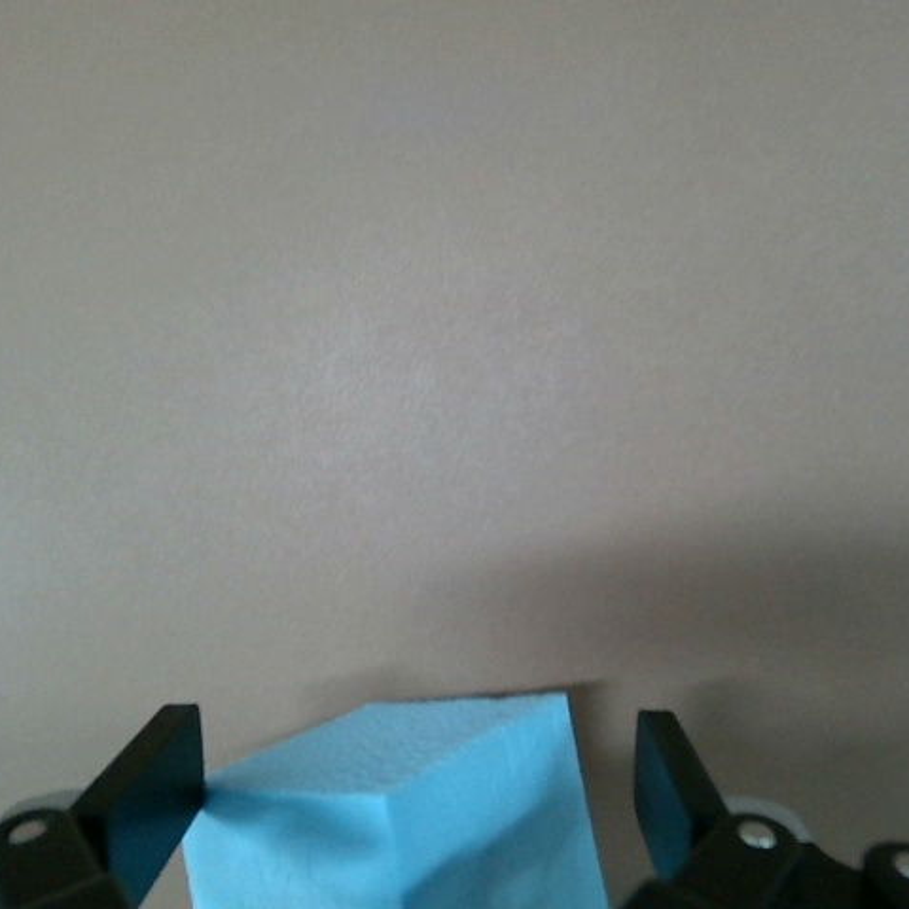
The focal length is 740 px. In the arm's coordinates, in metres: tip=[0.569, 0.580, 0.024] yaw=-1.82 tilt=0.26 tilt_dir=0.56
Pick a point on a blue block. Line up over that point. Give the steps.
Blue block: at (423, 803)
Where the gripper would land: (428, 724)
Error right in the image ≈ 0.008 m
Error up in the image ≈ -0.002 m
Image right, in the arm's axes = (cos(yaw), sin(yaw)) = (cos(-1.82), sin(-1.82)) = (-0.247, -0.969)
Image up, in the arm's axes = (-sin(yaw), cos(yaw)) = (0.969, -0.247)
Move = error right × image right + error up × image up = 0.008 × (-0.247, -0.969) + (-0.002) × (0.969, -0.247) = (-0.004, -0.007) m
Goal = tip + move = (0.569, 0.580) + (-0.004, -0.007) = (0.565, 0.573) m
Distance to move = √((-0.004)² + (-0.007)²) = 0.008 m
Already lined up (within 0.02 m)? 0.008 < 0.02, so yes
